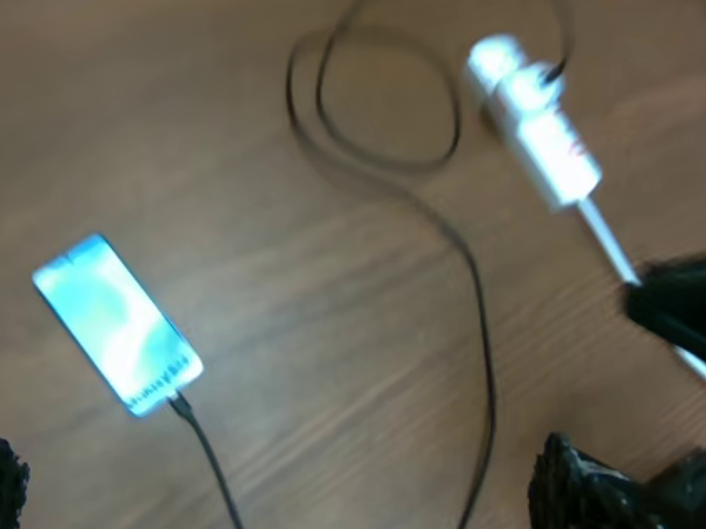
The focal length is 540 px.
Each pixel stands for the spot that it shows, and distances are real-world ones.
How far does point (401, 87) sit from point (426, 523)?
45.7cm

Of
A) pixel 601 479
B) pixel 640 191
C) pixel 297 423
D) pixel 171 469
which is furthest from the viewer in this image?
pixel 640 191

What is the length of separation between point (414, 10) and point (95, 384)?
55.5cm

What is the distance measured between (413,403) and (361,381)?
55 millimetres

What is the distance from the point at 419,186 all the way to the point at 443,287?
0.374 feet

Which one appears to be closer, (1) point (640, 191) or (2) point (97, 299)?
(2) point (97, 299)

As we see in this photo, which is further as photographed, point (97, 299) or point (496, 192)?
point (496, 192)

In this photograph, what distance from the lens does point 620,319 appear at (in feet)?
2.06

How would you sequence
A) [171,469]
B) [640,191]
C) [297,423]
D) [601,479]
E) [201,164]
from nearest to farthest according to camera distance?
[601,479] < [171,469] < [297,423] < [201,164] < [640,191]

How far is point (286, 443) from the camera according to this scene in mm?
482

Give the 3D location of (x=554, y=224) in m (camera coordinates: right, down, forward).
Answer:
(0.222, -0.044, 0.639)

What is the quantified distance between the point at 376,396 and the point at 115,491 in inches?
9.69

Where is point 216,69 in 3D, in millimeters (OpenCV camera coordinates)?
(-147, -209, 572)

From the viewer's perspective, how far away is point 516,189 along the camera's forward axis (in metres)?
0.64

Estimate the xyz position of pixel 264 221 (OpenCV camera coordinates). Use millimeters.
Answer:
(-89, -43, 537)

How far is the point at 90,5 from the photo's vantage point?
0.55 m

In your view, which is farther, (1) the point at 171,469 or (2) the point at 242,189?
(2) the point at 242,189

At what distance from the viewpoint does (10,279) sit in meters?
0.45

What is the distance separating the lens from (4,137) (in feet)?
1.58

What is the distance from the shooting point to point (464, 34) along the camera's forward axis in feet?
2.25

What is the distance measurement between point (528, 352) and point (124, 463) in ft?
1.33

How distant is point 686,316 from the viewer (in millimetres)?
248

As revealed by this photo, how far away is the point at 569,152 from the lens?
641 millimetres
